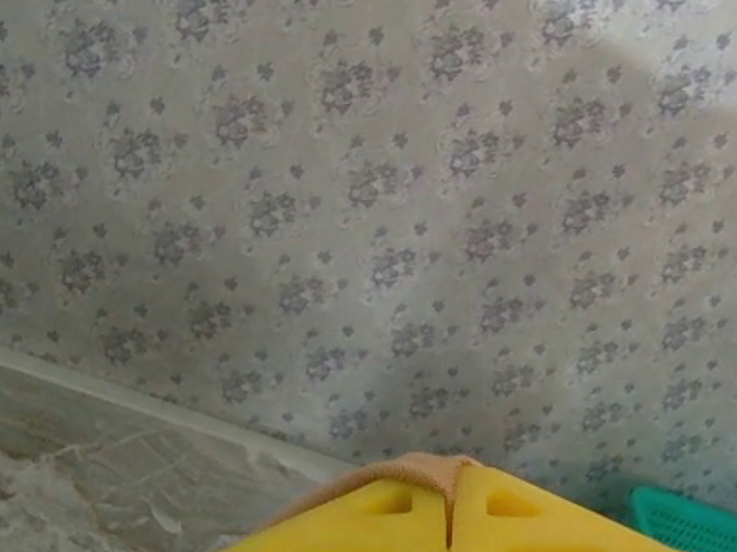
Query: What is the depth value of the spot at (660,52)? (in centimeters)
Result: Looks like 55.0 centimeters.
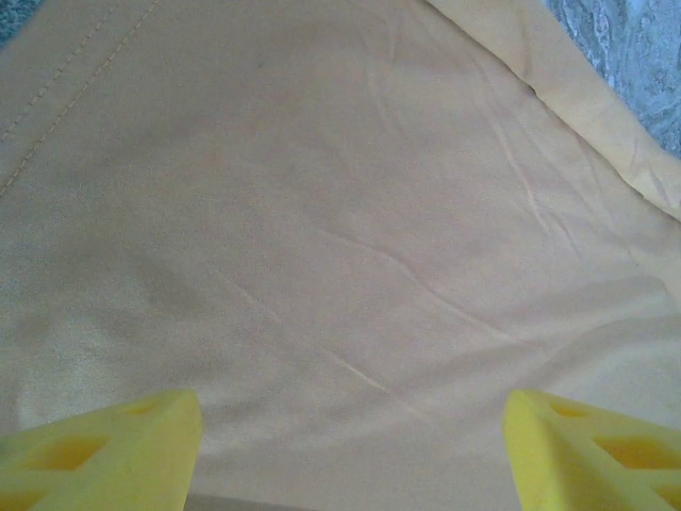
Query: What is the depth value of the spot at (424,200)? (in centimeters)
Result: Looks like 16.7 centimeters.
